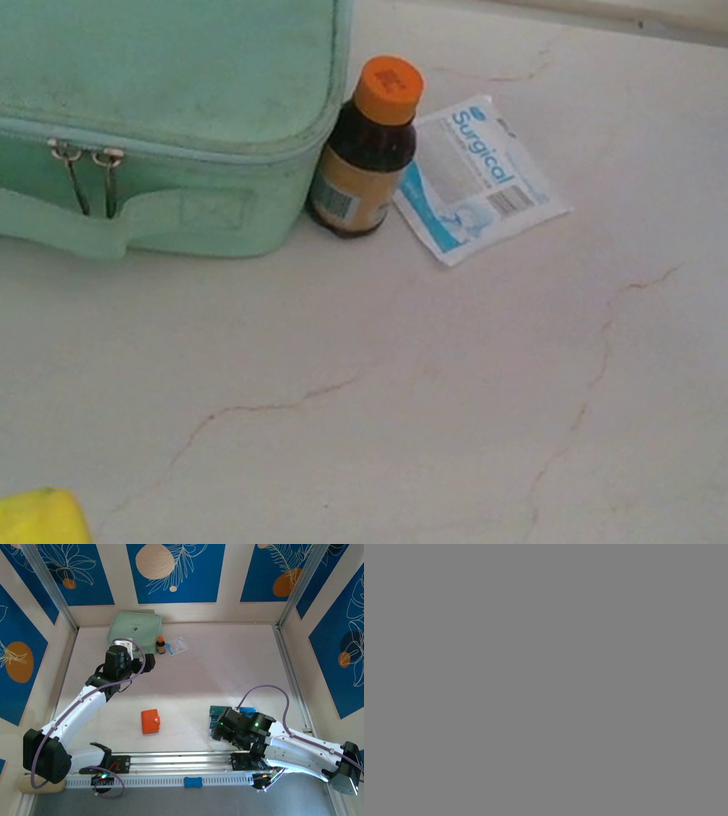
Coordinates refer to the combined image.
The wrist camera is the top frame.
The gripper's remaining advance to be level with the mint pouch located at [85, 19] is 23.4cm.
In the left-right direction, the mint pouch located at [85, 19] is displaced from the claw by 14.4cm to the left.
